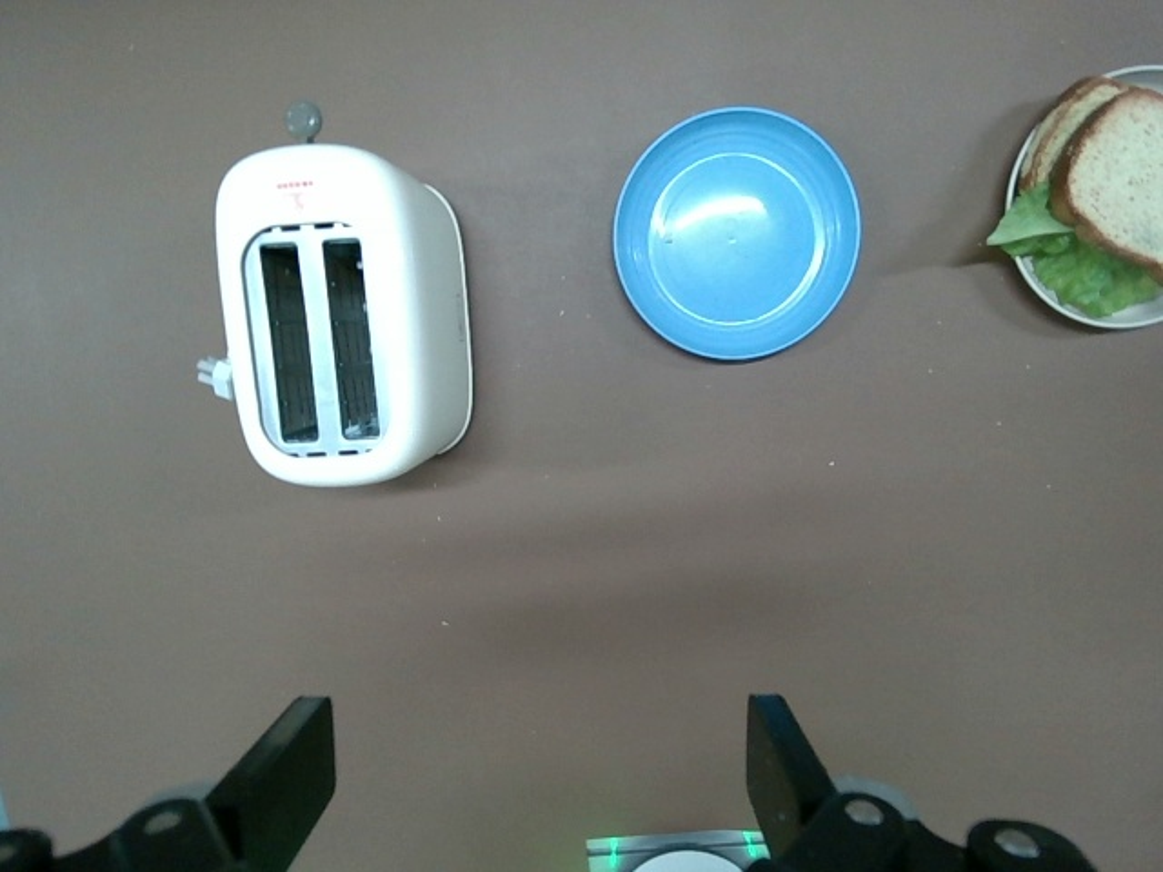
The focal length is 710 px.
<question>To put the white toaster at the image centre by turning the camera, should the camera turn right or left?</question>
<answer>left</answer>
<question>To tow the white toaster toward the nearer side edge of the picture, do you pull it left?</question>
<answer>yes</answer>
